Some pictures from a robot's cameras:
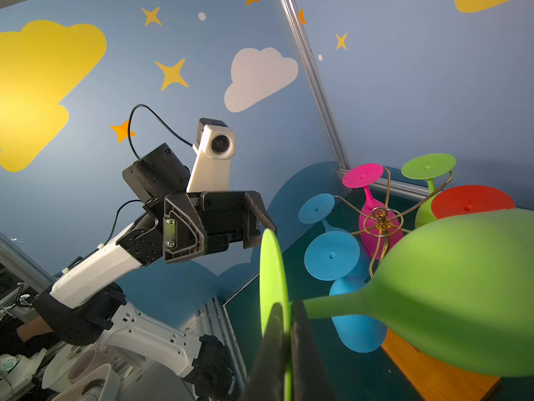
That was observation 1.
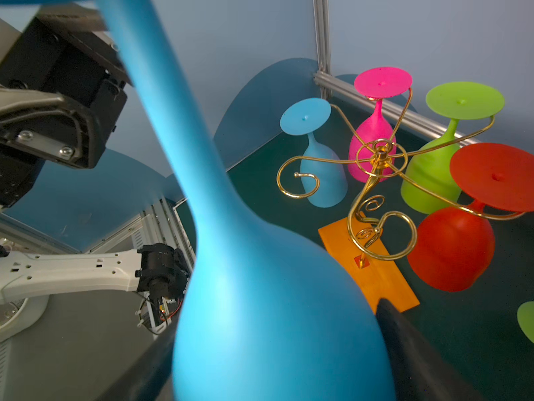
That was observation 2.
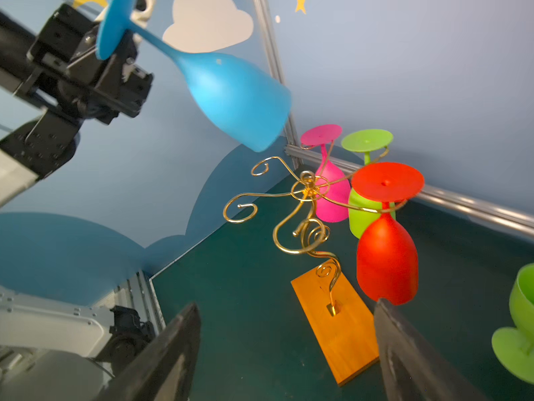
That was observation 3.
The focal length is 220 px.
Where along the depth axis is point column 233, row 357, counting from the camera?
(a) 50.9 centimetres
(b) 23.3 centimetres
a
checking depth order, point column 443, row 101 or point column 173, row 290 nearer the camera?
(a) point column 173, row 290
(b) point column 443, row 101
b
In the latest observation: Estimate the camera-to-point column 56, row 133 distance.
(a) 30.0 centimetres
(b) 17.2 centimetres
a
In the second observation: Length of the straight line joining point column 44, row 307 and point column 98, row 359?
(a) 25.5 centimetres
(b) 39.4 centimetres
a
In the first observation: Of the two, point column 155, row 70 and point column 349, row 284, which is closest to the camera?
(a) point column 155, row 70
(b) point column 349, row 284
b
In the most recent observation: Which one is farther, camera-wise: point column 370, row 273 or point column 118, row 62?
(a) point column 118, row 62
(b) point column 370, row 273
b
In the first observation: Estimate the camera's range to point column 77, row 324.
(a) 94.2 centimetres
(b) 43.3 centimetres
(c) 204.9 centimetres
b
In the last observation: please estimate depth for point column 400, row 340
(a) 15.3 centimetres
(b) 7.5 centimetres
b
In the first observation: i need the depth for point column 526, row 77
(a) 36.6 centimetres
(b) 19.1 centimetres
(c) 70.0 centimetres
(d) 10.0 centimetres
a
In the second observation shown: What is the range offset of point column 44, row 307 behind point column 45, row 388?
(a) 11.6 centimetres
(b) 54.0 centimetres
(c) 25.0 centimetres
a
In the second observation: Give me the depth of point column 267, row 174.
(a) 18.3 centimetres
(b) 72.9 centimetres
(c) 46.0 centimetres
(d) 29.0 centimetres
b
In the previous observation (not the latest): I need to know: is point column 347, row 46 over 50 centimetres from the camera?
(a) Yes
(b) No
a
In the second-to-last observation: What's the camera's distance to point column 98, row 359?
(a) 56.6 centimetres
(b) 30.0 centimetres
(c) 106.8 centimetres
a
